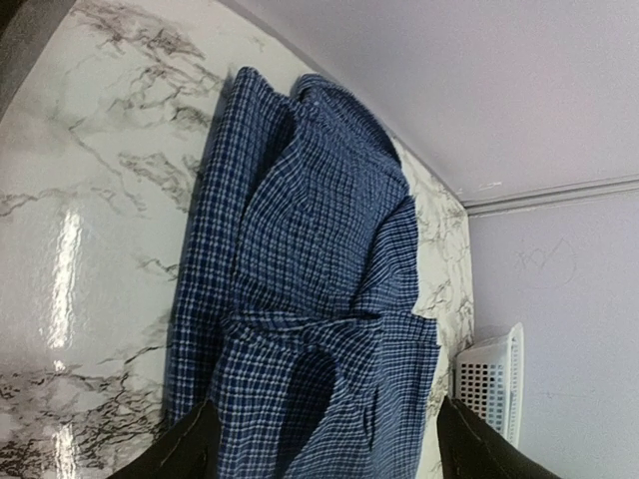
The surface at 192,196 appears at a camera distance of 19 centimeters.
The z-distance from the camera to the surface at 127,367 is 14 centimeters.
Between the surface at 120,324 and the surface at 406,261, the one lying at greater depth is the surface at 406,261.
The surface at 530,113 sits 39 centimeters from the camera.
